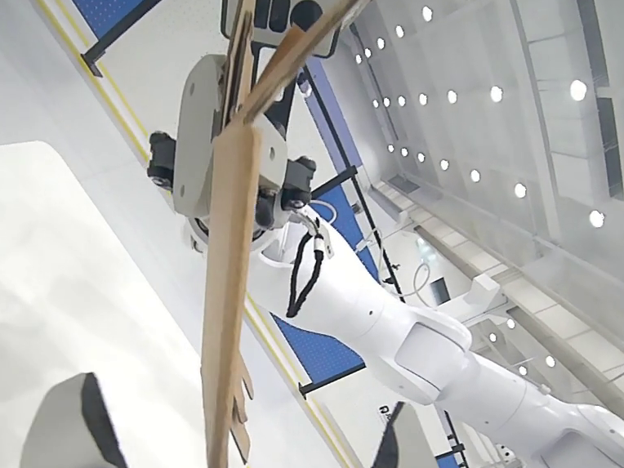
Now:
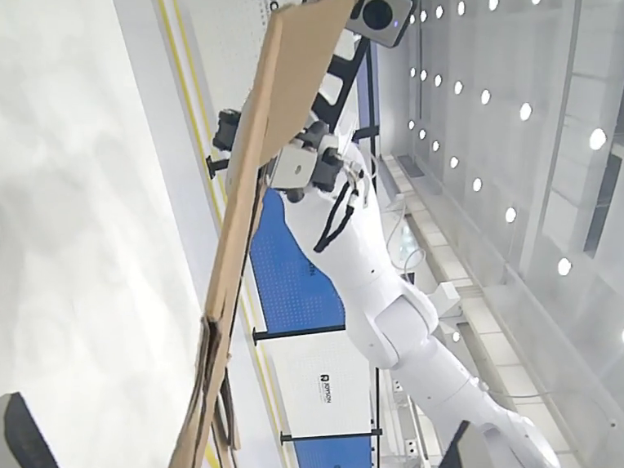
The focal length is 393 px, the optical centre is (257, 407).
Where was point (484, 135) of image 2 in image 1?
[464, 129]
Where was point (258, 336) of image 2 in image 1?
[305, 390]
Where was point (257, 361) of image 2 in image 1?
[312, 413]
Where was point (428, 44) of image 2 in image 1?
[381, 74]
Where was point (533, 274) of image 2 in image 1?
[568, 237]
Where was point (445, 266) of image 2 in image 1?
[473, 261]
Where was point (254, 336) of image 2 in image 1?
[301, 391]
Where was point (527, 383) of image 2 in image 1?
[607, 346]
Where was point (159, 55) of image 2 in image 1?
[146, 181]
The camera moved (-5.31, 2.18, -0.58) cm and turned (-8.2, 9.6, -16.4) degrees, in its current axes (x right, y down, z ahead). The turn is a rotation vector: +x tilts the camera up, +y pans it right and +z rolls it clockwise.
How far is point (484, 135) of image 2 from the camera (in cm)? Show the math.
In image 1: (464, 129)
Lens distortion: too large to triangulate
Depth ≈ 484.0 cm
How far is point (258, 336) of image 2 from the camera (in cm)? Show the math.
In image 1: (305, 390)
Lens distortion: small
Without the rotation = (305, 390) rotated by (8.2, -9.6, 16.4) degrees = (251, 339)
Shift in x = 251 − 258 = -7 px, too small to triangulate
Depth ≈ 360.3 cm
